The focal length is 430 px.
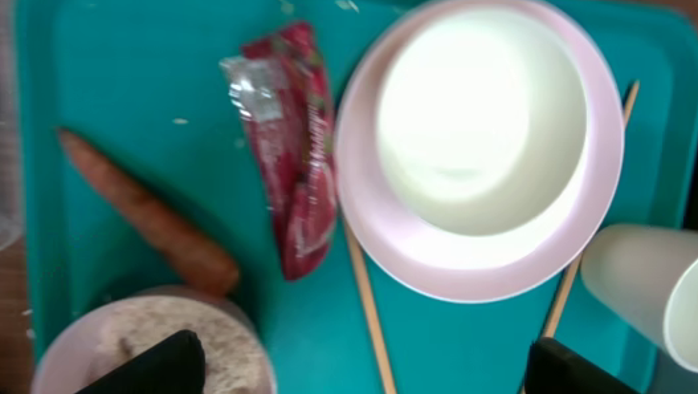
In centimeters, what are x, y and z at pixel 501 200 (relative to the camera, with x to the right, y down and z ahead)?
(9.2, 0.2, 25.7)

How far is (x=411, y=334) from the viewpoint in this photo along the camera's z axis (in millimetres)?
294

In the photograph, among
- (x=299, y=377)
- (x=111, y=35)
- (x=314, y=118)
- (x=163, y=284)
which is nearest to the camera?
(x=314, y=118)

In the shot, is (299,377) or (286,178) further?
(299,377)

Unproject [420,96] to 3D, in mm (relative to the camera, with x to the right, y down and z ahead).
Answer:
(43, -60, 258)

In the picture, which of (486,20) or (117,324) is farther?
(117,324)

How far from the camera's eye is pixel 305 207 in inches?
9.35

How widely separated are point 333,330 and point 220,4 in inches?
8.25

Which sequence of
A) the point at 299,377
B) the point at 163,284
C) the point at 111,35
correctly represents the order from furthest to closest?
the point at 299,377 → the point at 163,284 → the point at 111,35

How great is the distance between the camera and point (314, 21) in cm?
25.1

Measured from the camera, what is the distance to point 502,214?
9.79 inches

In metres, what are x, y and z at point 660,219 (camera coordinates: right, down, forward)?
(0.224, 0.016, 0.298)

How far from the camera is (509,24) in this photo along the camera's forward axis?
219 millimetres

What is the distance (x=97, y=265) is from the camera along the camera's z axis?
0.258 meters

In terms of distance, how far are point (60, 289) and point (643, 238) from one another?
35.0 centimetres

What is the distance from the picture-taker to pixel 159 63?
0.800ft

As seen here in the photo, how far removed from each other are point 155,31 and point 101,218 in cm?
11.0

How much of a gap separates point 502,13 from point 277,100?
0.127 meters

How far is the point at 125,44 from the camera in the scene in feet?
0.787

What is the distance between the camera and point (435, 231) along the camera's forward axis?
0.277 meters

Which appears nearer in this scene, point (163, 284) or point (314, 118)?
point (314, 118)

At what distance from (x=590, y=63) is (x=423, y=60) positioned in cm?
10.9

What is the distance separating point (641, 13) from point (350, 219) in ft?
0.739
